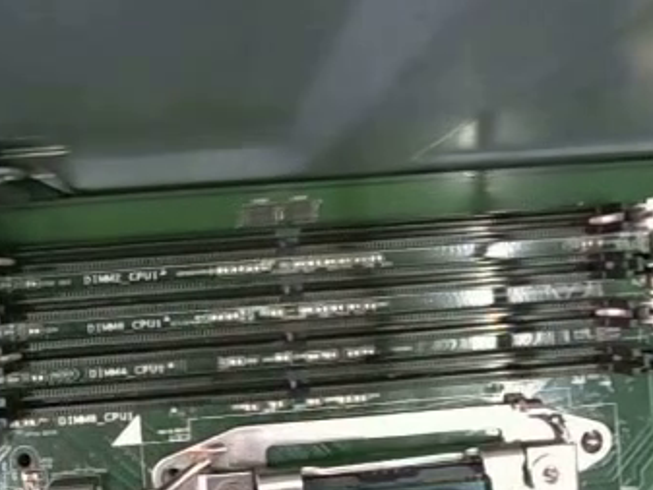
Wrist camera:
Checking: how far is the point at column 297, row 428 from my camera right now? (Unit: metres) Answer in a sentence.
The point at column 297, row 428 is at a depth of 0.17 metres.
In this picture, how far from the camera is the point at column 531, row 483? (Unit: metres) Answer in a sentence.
In this image, the depth of the point at column 531, row 483 is roughly 0.17 metres.
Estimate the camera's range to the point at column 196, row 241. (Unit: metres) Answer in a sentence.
The camera depth at the point at column 196, row 241 is 0.17 metres.
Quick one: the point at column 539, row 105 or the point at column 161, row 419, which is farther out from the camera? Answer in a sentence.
Checking the point at column 161, row 419 against the point at column 539, row 105, the farther from the camera turns out to be the point at column 161, row 419.
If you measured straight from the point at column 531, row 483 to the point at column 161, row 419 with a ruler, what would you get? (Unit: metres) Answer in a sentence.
In the real scene, the point at column 531, row 483 and the point at column 161, row 419 are separated by 0.08 metres, point to point.
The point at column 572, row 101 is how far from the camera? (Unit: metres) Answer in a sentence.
The point at column 572, row 101 appears at a camera distance of 0.12 metres.
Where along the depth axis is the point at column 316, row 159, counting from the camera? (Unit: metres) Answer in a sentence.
The z-distance from the camera to the point at column 316, row 159 is 0.15 metres.
